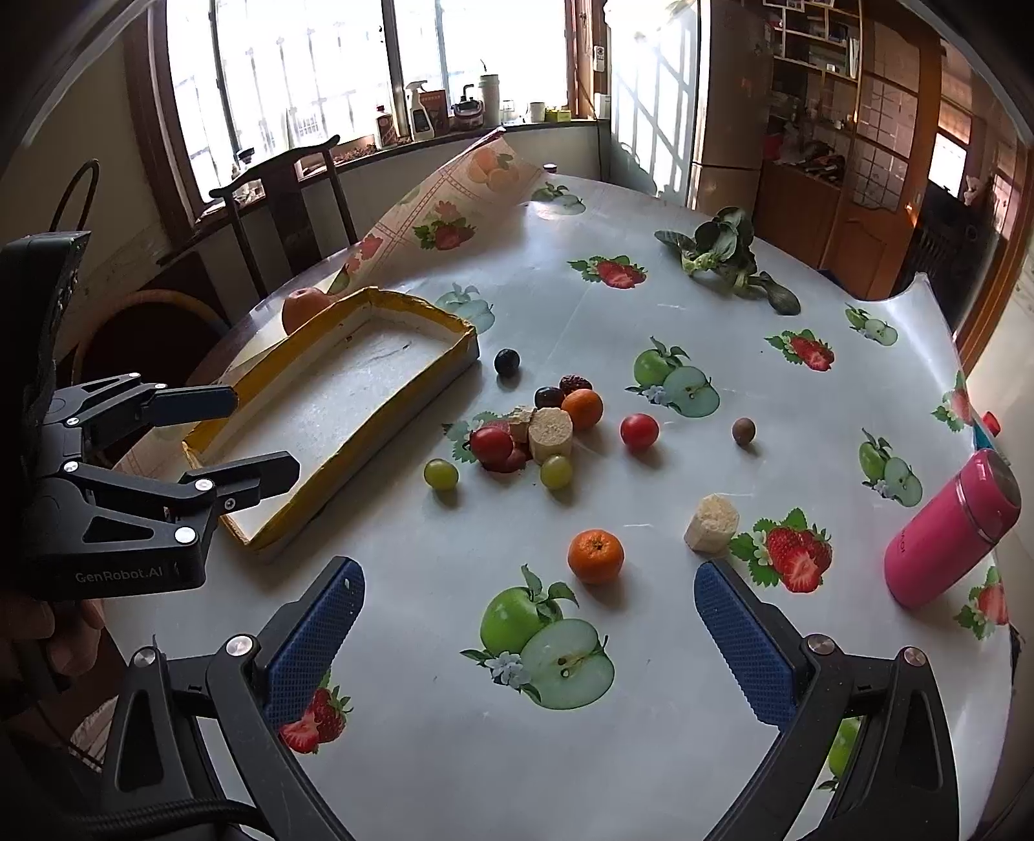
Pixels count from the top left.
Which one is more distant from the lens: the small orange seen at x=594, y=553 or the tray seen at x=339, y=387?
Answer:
The tray
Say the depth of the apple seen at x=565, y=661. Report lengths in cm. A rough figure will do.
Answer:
Around 22 cm
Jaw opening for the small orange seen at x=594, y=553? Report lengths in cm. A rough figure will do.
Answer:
Around 4 cm
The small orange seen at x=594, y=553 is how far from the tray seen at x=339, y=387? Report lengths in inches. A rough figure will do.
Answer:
Around 12 in
